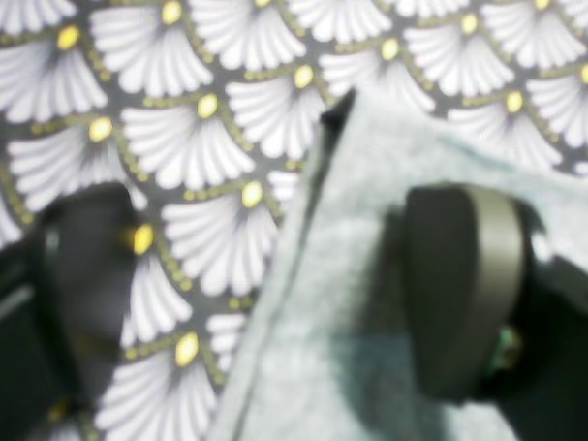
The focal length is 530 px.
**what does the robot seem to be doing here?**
probably handling or folding cloth

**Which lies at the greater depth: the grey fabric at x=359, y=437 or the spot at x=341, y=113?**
Measured from the camera, the farther of the grey fabric at x=359, y=437 and the spot at x=341, y=113 is the spot at x=341, y=113.

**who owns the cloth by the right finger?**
can't tell from a photo

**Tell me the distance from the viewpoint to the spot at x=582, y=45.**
The camera is separated from the spot at x=582, y=45 by 6.5 inches.

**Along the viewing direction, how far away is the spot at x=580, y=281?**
The picture puts the spot at x=580, y=281 at a depth of 3.2 inches.

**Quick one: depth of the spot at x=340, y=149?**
Relative to the camera, the spot at x=340, y=149 sits at a depth of 5.0 inches.

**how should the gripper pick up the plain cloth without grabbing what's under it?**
Pinch just its raised edge or corner and lift gently, keeping clear of the patterned surface.

